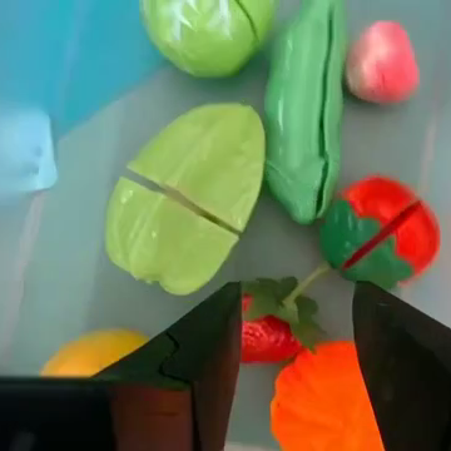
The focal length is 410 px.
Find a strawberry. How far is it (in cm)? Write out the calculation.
Location: (272, 332)
Edges: (282, 278), (282, 360)
Apparent size = 360 - 278 = 82 px
Physical size ~ 3.3 cm
Depth = focal length * physical size / apparent size = 410 * 3.3 / 82 = 16.5 cm
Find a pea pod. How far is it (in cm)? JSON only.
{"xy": [302, 115], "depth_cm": 15.8}
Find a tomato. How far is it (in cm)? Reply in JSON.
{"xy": [382, 234], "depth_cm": 14.3}
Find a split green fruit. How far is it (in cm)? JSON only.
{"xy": [187, 196], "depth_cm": 13.9}
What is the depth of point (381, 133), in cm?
18.8
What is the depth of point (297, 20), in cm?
16.1
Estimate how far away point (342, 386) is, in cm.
14.5
